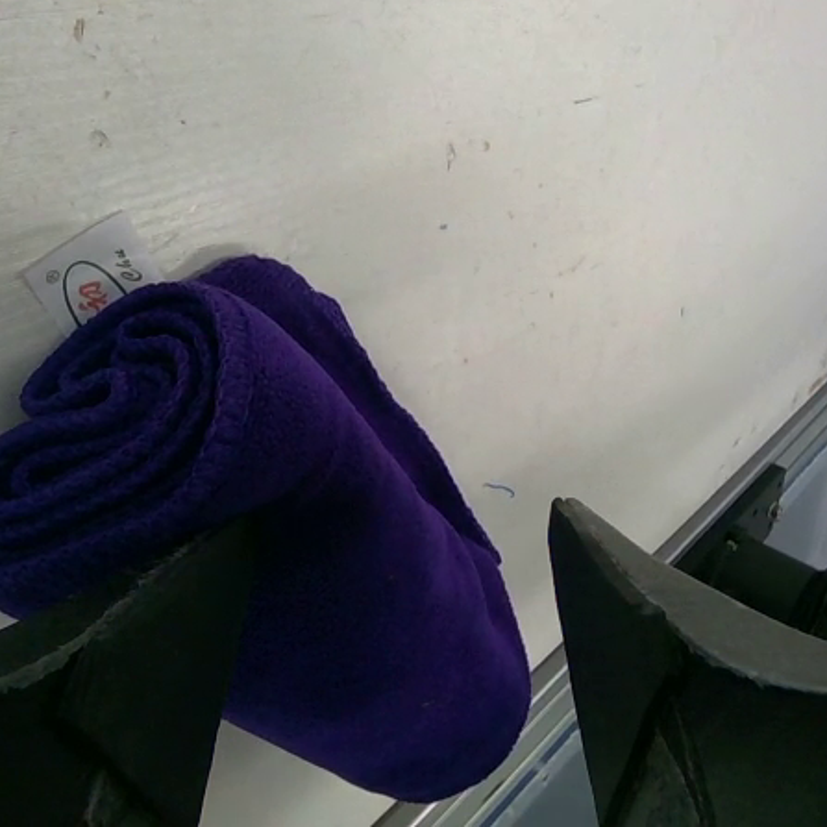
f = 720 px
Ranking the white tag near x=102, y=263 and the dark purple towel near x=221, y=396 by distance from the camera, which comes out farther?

the white tag

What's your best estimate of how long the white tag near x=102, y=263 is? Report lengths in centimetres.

2.3cm

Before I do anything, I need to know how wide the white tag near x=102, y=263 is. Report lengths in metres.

0.014m

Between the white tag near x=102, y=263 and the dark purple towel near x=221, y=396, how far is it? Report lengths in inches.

1.8in

